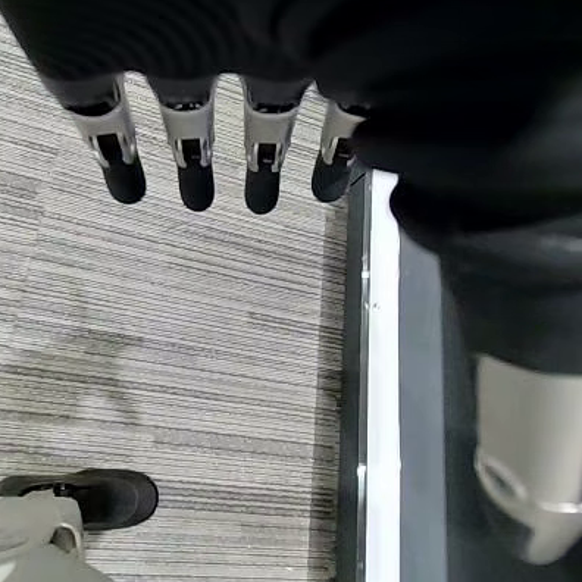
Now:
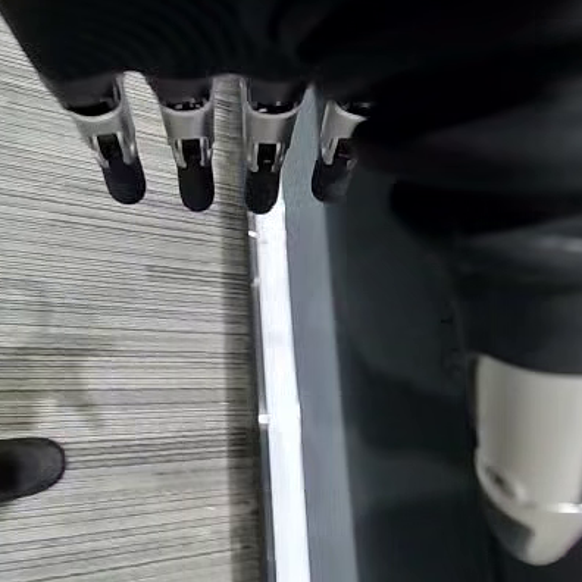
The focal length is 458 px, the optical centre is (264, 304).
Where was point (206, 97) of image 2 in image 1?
on the gripper
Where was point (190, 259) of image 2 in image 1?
[290, 309]
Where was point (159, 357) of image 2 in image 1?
[252, 405]
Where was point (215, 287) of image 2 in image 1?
[311, 339]
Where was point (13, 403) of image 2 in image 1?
[117, 434]
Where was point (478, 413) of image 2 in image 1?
on the gripper
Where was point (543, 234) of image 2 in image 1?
on the gripper
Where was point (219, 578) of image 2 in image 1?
out of view
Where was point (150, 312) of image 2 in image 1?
[248, 358]
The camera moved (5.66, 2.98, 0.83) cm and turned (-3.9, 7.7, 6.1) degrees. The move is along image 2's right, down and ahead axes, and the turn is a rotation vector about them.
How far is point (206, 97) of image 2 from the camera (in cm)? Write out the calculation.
Same point in image 1: it moves with the camera, so can't triangulate
Estimated depth ≈ 13.7 cm
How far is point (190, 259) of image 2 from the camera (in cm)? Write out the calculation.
Same point in image 1: (290, 309)
Lens distortion: small
Corrected for the turn = (290, 309) rotated by (3.9, -7.7, -6.1) degrees = (227, 278)
Parallax in x = 227 − 190 = 37 px
Pixels from centre = 227 − 264 = -37 px
Depth = (focal length × move right − pixels from centre × move ahead) / parallax = (458 × 5.66 − (-37) × 0.83) / 37 = (2592.28 − (-30.71)) / 37 = 2622.99 / 37 = 70.9 cm
